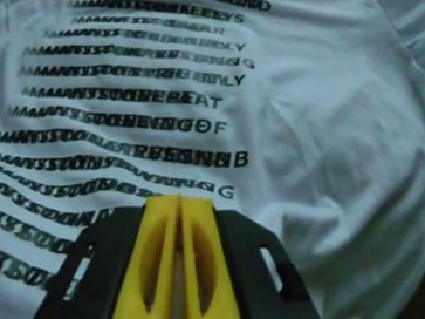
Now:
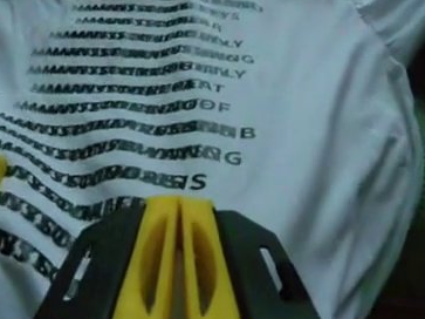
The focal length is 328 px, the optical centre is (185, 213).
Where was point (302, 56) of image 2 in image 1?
[316, 59]
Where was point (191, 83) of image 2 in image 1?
[188, 94]
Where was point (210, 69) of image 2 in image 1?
[208, 78]
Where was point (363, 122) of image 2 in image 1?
[383, 135]
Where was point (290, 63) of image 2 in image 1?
[302, 67]
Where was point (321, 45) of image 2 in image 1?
[337, 46]
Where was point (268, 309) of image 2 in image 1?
on the gripper
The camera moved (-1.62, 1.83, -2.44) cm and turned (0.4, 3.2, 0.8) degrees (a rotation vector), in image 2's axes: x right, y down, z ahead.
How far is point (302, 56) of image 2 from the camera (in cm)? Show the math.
Match in image 1: (316, 59)
Lens distortion: too large to triangulate
Depth by eye ≈ 28.6 cm
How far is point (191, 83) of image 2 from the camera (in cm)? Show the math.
Match in image 1: (188, 94)
Lens distortion: too large to triangulate
Depth by eye ≈ 26.8 cm
